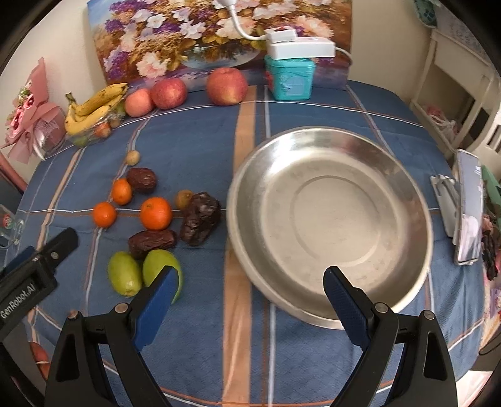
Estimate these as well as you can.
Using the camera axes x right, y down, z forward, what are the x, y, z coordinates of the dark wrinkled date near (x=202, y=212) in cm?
(-4.5, -0.2, 18.1)
